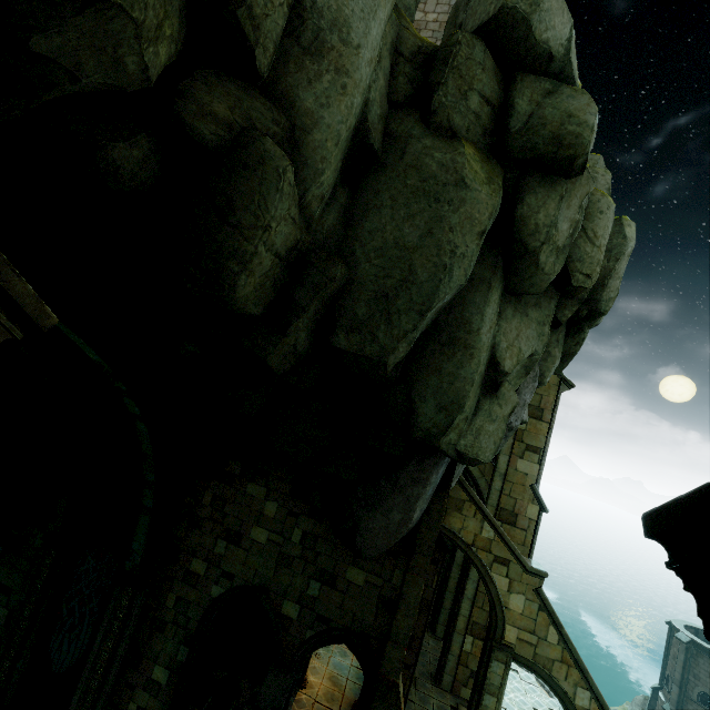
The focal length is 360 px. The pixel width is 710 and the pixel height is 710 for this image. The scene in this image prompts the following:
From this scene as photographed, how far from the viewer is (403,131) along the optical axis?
24.8ft

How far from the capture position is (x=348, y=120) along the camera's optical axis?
649 centimetres

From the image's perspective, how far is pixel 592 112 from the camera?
7773mm

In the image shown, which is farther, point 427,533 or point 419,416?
point 427,533

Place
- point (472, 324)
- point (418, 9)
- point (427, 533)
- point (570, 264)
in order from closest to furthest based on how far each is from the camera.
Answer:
1. point (472, 324)
2. point (570, 264)
3. point (427, 533)
4. point (418, 9)

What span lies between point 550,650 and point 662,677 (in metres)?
31.8

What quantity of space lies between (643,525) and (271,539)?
10948mm

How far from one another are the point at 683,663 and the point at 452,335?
131 feet

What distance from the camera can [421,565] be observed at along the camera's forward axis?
10.2m

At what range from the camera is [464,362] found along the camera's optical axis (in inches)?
342

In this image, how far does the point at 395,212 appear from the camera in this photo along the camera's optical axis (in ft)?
25.2

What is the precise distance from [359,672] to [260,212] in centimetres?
1953

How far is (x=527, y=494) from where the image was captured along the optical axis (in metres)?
17.5

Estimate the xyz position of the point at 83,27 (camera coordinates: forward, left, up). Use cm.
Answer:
(335, 256, 309)

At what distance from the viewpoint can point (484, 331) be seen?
8641 millimetres

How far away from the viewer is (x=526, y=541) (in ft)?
56.2

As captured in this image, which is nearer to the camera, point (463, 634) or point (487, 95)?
point (487, 95)

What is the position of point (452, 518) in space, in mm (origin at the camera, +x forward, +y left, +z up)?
(13977, -3822, -6442)

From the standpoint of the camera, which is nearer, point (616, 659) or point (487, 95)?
point (487, 95)

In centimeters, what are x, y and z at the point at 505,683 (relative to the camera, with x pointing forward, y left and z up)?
(1279, -542, -1185)

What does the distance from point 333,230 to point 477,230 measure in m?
3.12

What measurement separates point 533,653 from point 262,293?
15.7 metres

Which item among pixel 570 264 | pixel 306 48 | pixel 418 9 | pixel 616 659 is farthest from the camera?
pixel 616 659
